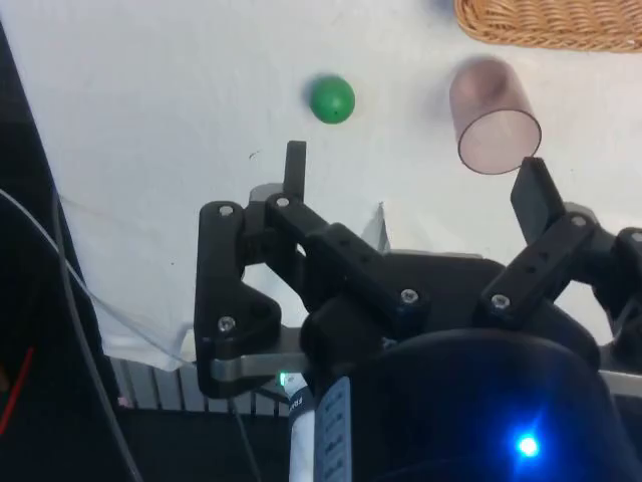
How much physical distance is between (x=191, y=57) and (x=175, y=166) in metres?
0.135

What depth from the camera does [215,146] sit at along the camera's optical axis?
2.123ft

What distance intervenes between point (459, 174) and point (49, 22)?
428 millimetres

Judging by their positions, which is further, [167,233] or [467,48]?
[167,233]

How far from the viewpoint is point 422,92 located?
0.594m

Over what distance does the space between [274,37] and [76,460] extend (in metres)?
0.881

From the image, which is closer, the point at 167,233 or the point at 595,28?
the point at 595,28

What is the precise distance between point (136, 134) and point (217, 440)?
587mm

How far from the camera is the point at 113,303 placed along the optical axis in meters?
0.848

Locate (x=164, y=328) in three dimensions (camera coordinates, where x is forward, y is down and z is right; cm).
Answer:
(88.7, 11.2, -23.0)

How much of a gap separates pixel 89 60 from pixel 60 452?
798 mm

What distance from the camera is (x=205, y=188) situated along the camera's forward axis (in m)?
0.690

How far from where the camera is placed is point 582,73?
1.883 ft

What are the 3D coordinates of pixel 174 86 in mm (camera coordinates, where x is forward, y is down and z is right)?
(597, -160, -145)

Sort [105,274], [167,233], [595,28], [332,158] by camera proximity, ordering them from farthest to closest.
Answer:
[105,274]
[167,233]
[332,158]
[595,28]

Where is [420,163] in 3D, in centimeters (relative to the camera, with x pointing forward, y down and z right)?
(65.5, -9.5, 10.5)

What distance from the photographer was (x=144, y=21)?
1.806 ft

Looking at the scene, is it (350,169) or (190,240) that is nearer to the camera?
(350,169)

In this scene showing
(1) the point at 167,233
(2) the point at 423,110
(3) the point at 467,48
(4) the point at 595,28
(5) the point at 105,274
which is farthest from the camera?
(5) the point at 105,274

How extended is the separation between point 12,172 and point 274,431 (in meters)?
0.754

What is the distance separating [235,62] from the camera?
576mm

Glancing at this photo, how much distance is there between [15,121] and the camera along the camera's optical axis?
1241mm

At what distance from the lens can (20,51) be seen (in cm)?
57.7
